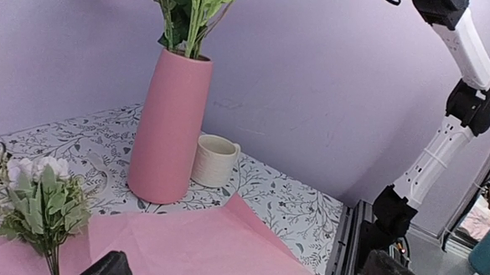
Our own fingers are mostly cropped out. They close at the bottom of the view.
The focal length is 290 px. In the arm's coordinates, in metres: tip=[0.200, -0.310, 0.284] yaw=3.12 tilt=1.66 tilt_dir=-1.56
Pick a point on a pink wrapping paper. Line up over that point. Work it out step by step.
Pink wrapping paper: at (212, 270)
Where the gripper would land: below the picture
Gap right in the picture: about 0.034 m
Gap up in the picture: about 0.230 m
Picture right, in the arm's axes = (cos(yaw), sin(yaw)) = (cos(3.12), sin(3.12)) = (-1.000, 0.022)
Picture up, in the arm's axes = (-sin(yaw), cos(yaw)) = (-0.022, -1.000)
Move = gap right * picture right + gap up * picture up = 0.034 * (-1.000, 0.022) + 0.230 * (-0.022, -1.000) = (-0.039, -0.229) m
New position = tip + move = (0.200, -0.310) + (-0.039, -0.229) = (0.161, -0.539) m
Length of the move = sqrt((-0.039)^2 + (-0.229)^2) = 0.232 m
Lined up before the move (within 0.02 m)? 0.232 >= 0.02, so no
